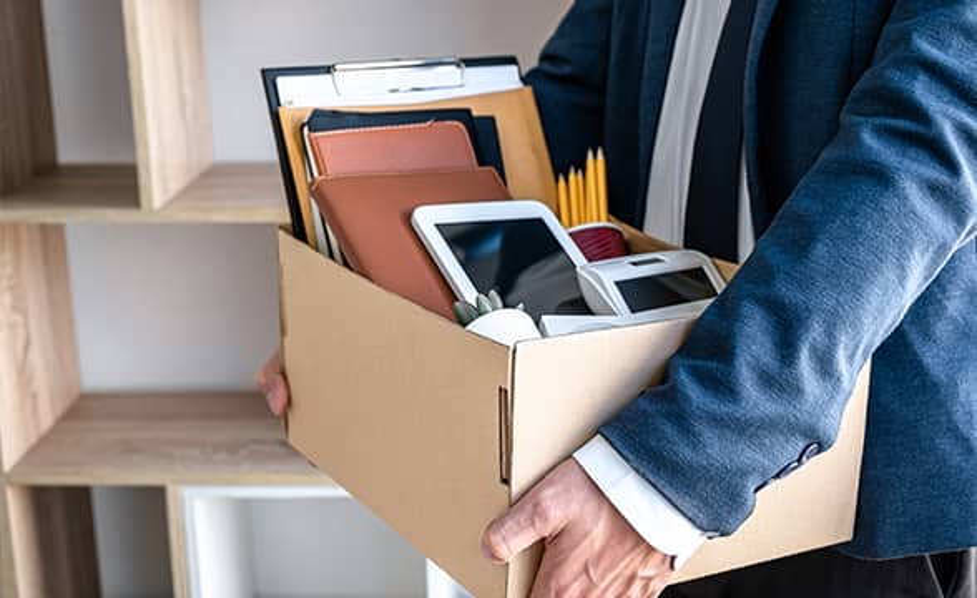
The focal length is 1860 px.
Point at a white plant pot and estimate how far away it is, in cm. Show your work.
Position in the image: (505, 326)
Edges: (466, 326), (539, 329)
Size in pixels = sqrt((539 - 466)**2 + (329 - 326)**2) = 73 px
True size ~ 4.9 cm
Distance from the camera = focal length * true size / size in pixels = 1860 * 4.9 / 73 = 124.8 cm
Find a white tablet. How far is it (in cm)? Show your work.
Position in the image: (504, 253)
Edges: (412, 216), (579, 284)
Size in pixels = sqrt((579 - 412)**2 + (284 - 216)**2) = 180 px
True size ~ 13.5 cm
Distance from the camera = focal length * true size / size in pixels = 1860 * 13.5 / 180 = 139.5 cm
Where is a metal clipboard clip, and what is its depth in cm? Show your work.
Position in the image: (399, 75)
Edges: (333, 78), (464, 73)
Size in pixels = sqrt((464 - 333)**2 + (78 - 73)**2) = 131 px
True size ~ 10.8 cm
Distance from the camera = focal length * true size / size in pixels = 1860 * 10.8 / 131 = 153.3 cm
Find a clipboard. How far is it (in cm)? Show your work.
Position in the image: (512, 143)
Edges: (283, 153), (545, 140)
Size in pixels = sqrt((545 - 283)**2 + (153 - 140)**2) = 262 px
True size ~ 21.8 cm
Distance from the camera = focal length * true size / size in pixels = 1860 * 21.8 / 262 = 154.8 cm
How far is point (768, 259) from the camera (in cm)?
122.7
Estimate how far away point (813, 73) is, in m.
1.350
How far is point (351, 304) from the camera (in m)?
1.337
